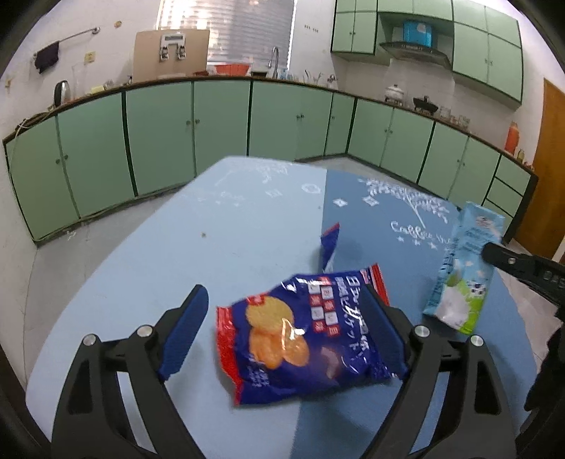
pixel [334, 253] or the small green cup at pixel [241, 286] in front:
not in frame
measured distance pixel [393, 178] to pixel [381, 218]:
212 centimeters
